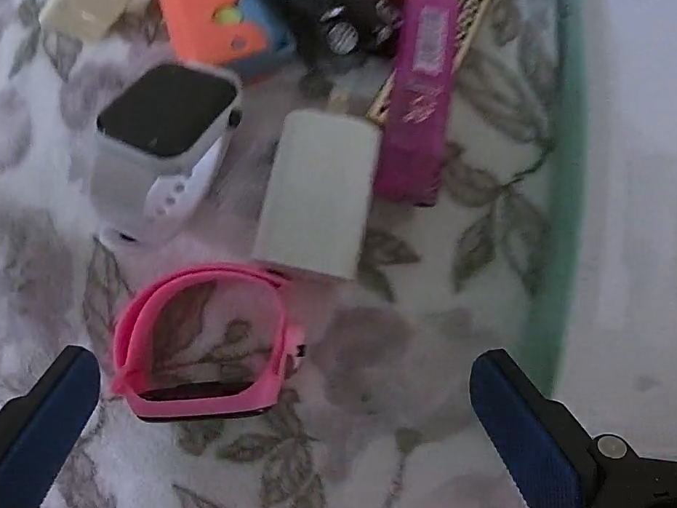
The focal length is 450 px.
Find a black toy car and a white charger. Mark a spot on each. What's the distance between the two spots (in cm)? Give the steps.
Black toy car: at (339, 16), depth ≈ 13.8 cm
White charger: at (311, 229), depth ≈ 11.2 cm
Offset in the image plane ≈ 7.1 cm
Depth offset = 13.8 - 11.2 = 2.6 cm
Straight-line distance = sqrt(offset in the image plane^2 + depth offset^2) = sqrt(7.1^2 + 2.6^2) = 7.6 cm
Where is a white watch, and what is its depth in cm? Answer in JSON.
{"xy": [162, 137], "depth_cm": 11.1}
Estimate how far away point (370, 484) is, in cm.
13.2
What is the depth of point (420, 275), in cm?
14.4
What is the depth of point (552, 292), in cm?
12.2
